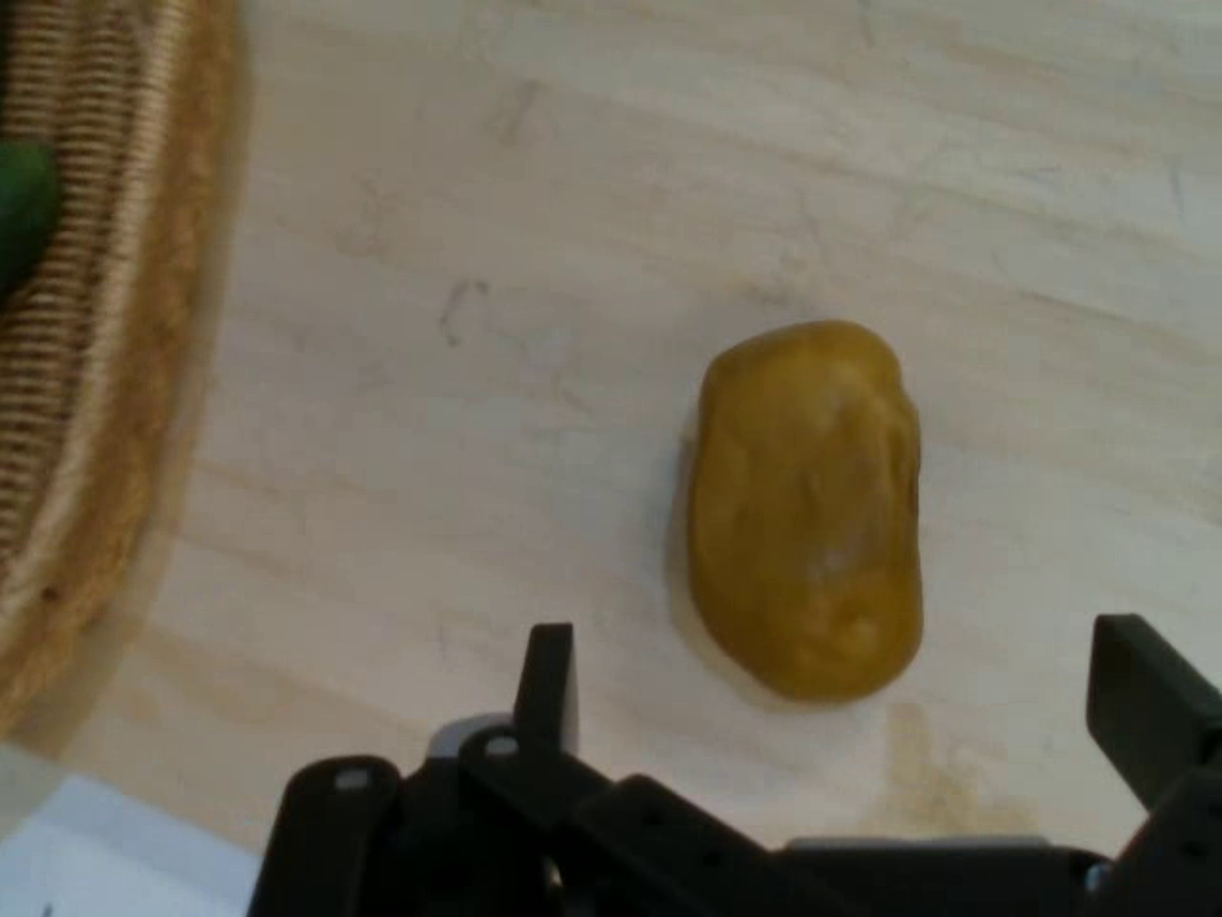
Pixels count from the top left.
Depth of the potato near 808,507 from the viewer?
About 27.0 cm.
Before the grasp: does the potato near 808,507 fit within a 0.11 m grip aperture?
yes
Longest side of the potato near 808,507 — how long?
Probably 9.3 cm.
